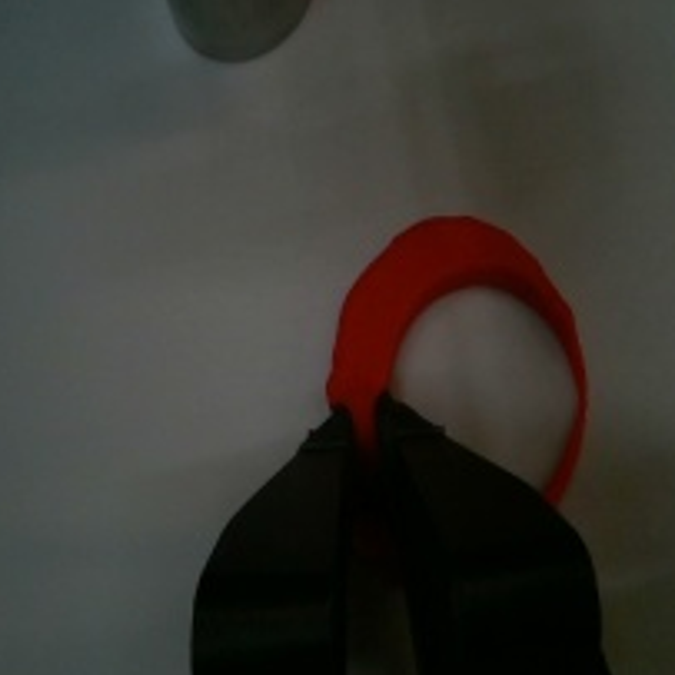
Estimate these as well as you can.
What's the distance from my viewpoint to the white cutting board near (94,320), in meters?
~0.164 m
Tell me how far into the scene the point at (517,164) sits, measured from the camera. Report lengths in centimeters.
~16.0 cm
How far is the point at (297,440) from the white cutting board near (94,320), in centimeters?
~7.1 cm
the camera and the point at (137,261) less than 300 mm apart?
yes
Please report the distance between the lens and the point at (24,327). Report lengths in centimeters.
~16.6 cm
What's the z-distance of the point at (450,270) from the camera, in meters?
~0.147 m
